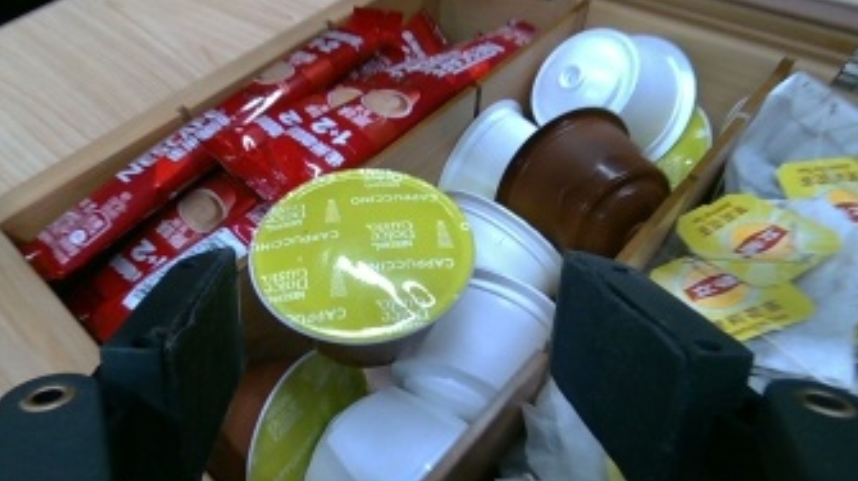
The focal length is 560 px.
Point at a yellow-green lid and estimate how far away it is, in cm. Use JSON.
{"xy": [362, 244], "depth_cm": 13.0}
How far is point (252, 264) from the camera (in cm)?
13.1
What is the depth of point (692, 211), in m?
0.163
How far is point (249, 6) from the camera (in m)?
0.378
